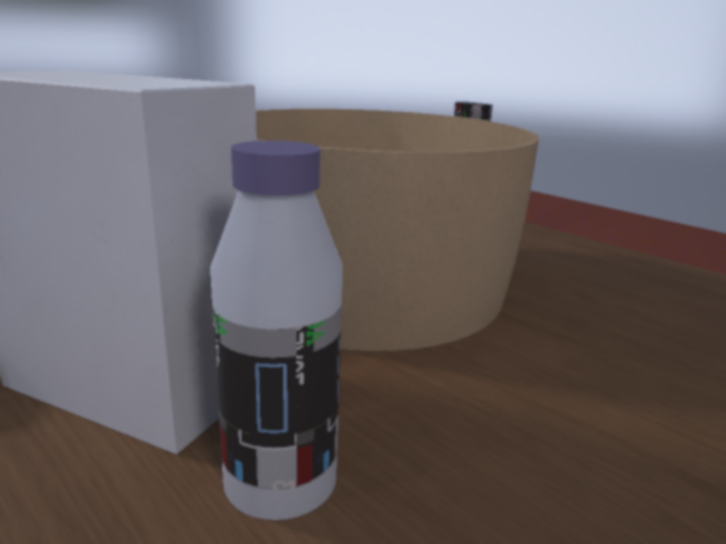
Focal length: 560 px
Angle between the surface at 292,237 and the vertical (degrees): 21
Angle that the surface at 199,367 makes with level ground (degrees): 90
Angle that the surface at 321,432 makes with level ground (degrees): 90
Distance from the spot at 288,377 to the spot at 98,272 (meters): 0.099
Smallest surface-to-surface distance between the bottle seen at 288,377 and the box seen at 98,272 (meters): 0.024
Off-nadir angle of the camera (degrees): 69
